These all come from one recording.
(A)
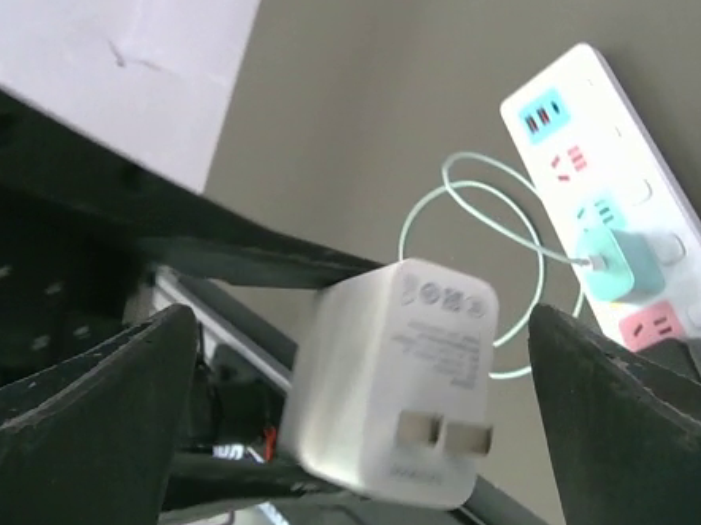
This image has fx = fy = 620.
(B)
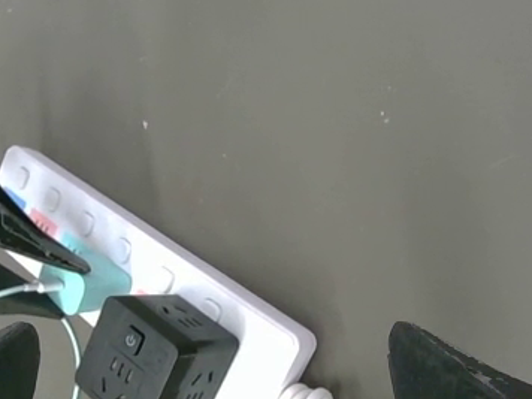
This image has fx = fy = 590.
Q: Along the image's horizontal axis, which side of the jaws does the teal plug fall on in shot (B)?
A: left
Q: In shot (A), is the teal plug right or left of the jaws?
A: right
